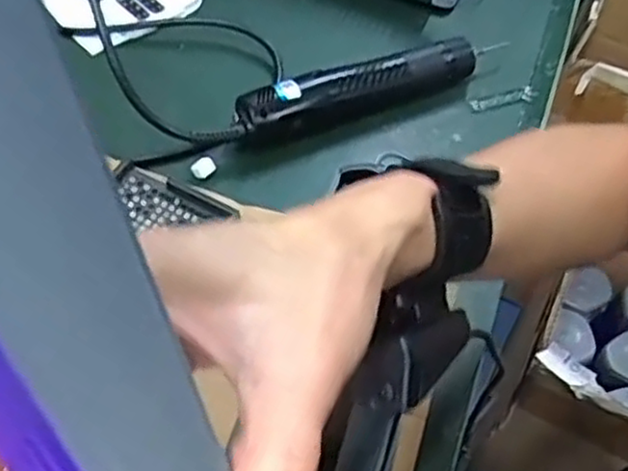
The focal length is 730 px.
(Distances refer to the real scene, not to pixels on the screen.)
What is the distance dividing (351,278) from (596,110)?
88.4 cm

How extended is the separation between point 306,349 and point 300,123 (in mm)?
342

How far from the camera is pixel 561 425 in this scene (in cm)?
70.1

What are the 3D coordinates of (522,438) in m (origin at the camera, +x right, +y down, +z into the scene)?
(0.216, 0.211, 0.750)

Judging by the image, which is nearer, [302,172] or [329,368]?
[329,368]

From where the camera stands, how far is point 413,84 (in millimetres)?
567

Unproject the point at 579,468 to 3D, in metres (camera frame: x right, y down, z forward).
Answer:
(0.269, 0.236, 0.733)

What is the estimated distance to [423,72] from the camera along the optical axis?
1.873 feet

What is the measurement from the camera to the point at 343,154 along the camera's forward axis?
534mm

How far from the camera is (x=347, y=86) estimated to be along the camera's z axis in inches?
21.36

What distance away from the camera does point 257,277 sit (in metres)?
0.21

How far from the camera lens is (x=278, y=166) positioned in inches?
20.66

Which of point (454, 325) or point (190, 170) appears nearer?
point (454, 325)

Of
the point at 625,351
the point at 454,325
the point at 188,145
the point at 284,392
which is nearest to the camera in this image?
the point at 284,392

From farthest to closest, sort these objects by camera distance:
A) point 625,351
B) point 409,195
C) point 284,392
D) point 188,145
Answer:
1. point 625,351
2. point 188,145
3. point 409,195
4. point 284,392

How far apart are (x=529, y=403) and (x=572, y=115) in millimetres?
470

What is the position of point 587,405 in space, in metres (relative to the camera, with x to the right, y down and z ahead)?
(0.251, 0.157, 0.666)

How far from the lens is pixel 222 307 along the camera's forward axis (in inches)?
8.00

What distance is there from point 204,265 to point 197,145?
12.35 inches

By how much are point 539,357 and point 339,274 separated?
1.664ft

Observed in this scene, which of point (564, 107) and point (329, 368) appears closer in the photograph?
point (329, 368)

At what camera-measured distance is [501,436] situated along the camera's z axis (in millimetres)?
765

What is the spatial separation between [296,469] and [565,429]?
0.59 meters
